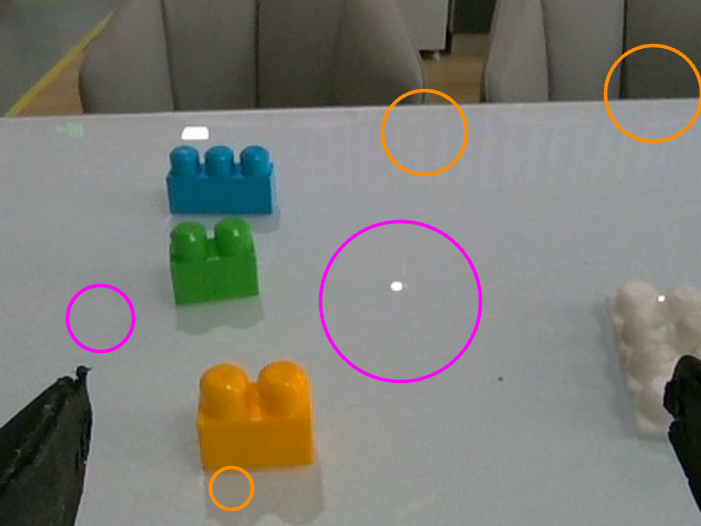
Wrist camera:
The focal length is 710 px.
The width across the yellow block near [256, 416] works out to sixty-three millimetres.
